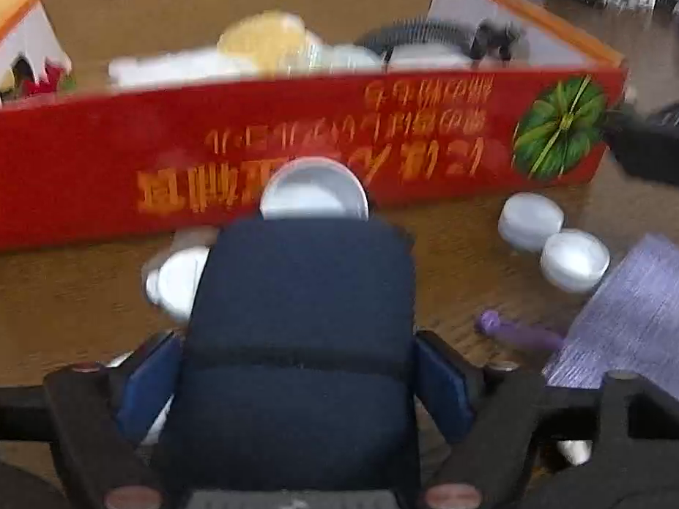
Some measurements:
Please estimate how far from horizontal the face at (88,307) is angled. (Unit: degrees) about 0 deg
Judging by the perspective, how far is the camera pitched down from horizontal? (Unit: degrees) about 40 deg
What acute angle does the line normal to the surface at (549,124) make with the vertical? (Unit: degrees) about 88 deg
